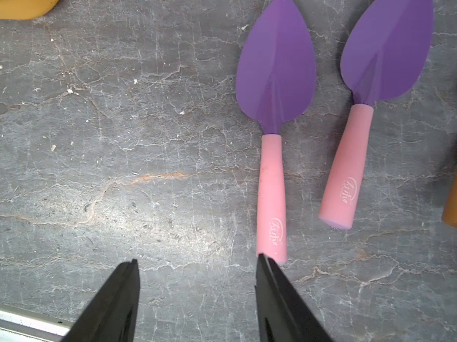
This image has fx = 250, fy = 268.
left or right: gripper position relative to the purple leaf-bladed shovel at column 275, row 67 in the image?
Left.
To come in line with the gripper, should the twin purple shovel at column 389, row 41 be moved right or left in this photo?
Left.
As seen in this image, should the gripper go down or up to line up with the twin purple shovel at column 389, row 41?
Up.
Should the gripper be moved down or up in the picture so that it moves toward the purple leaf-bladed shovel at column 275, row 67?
Up.
